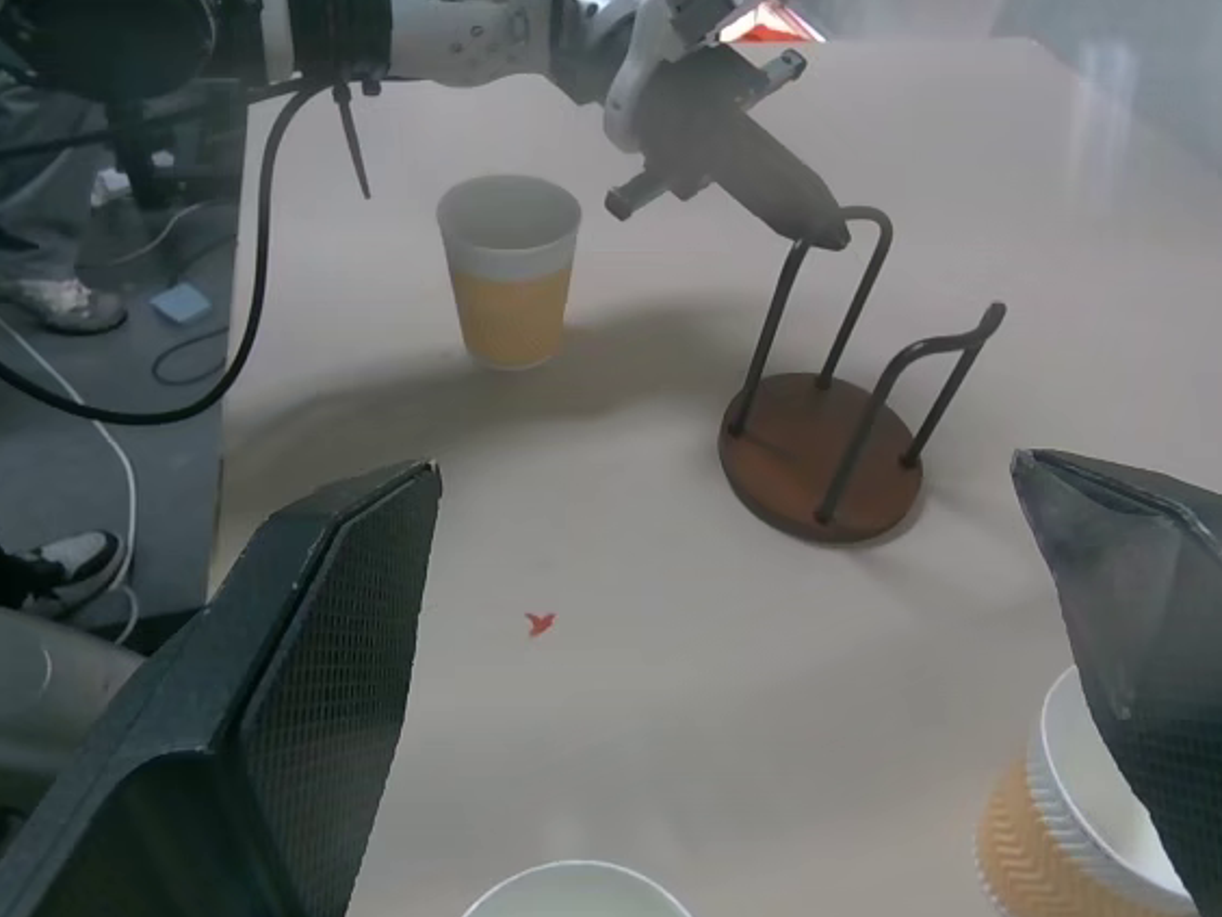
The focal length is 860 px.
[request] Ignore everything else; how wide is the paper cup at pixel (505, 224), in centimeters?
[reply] 5.9
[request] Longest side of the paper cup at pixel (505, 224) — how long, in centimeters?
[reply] 10.3
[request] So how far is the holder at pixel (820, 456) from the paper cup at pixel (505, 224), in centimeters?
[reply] 20.4
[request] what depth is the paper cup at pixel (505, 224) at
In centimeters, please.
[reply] 45.4
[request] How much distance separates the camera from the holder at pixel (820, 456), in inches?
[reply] 17.3
